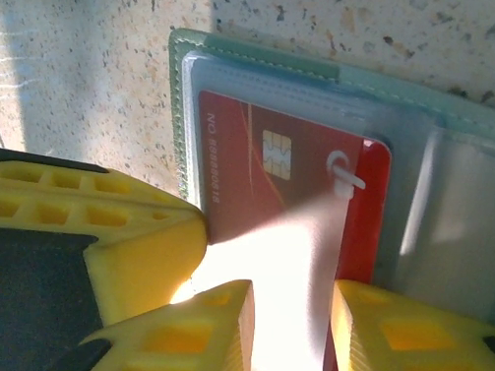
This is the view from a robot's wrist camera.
The red credit card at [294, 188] - up or down from the tool axis in the wrist image?
=> up
Need to align with the card holder at [491, 235]: what's my horizontal and vertical correction (millimetres)?
=> 34 mm right and 30 mm up
How far forward of the tool tip is the red credit card, along the tool axis (millimetres)?
=> approx. 9 mm
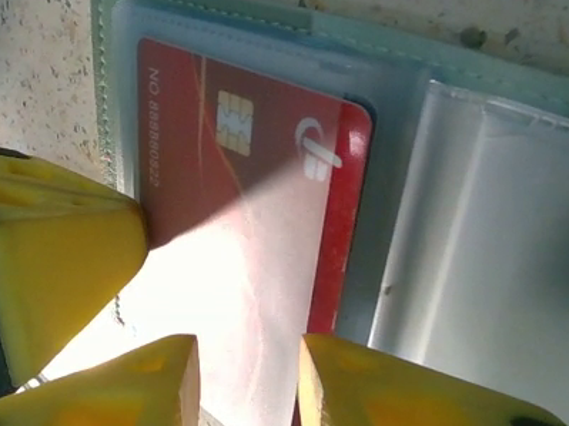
The red credit card - up or down from the tool axis in the wrist image?
=> up
How far forward of the tool tip is the red credit card, along the tool axis (millimetres)?
=> approx. 22 mm
